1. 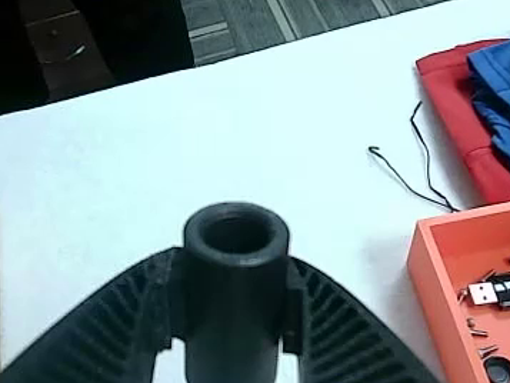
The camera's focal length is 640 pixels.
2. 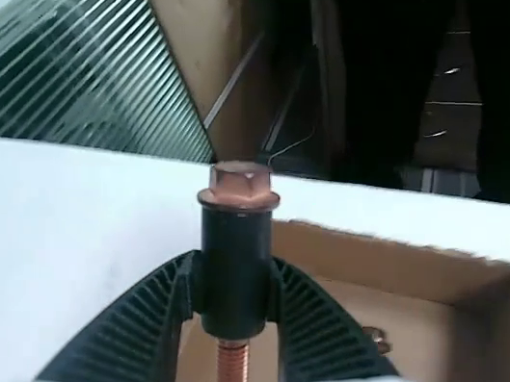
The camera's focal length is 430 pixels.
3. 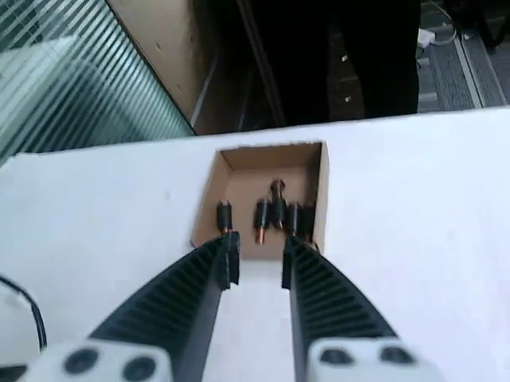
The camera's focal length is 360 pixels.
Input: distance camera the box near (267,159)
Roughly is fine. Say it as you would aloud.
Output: Five hundred seven millimetres.
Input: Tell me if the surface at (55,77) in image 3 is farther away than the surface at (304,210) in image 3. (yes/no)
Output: Yes.
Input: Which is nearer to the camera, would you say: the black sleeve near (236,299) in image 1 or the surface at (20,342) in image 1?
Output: The black sleeve near (236,299) in image 1.
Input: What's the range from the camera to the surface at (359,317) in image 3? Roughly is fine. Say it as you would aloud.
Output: Eighty-nine millimetres.
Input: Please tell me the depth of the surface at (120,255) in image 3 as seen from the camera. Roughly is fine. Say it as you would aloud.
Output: Five hundred nine millimetres.
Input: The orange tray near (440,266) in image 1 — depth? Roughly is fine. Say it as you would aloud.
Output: Three hundred thirty-one millimetres.
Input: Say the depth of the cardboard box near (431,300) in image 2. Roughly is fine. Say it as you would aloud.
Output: Two hundred fifty-three millimetres.
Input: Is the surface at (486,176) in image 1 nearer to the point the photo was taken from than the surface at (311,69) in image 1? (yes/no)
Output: Yes.
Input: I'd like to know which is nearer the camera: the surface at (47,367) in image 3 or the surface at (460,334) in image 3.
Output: The surface at (47,367) in image 3.
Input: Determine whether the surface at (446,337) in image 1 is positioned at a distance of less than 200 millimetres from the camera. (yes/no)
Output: No.
